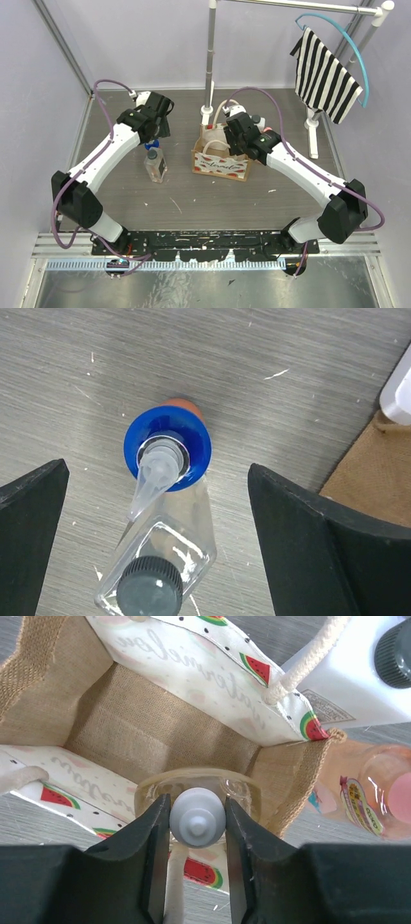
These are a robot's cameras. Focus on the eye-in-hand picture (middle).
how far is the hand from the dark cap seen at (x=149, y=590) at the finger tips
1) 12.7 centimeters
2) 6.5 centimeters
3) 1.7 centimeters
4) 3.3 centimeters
2
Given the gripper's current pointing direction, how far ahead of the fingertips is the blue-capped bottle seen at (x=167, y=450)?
1.3 centimeters
